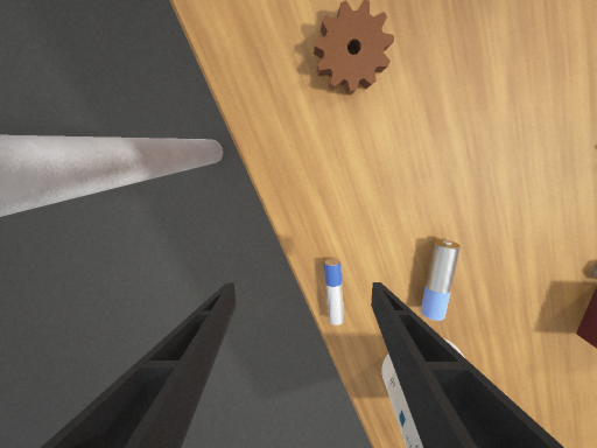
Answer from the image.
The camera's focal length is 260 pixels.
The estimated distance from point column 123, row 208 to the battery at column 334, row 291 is 46.6 inches.
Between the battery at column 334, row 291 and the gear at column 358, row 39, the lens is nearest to the gear.
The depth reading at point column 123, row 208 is 41.9 inches.
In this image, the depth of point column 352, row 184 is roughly 5.9 inches.
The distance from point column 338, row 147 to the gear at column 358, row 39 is 2.0 inches.
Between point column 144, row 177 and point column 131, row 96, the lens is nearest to point column 144, row 177.
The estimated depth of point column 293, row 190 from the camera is 6.0 inches.
